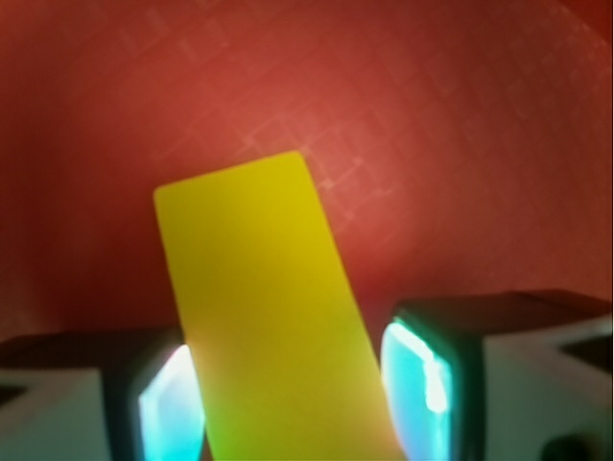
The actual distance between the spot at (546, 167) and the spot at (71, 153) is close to 12.1 cm.
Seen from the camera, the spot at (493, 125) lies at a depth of 8.1 cm.
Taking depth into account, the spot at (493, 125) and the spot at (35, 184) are 10.9 cm apart.
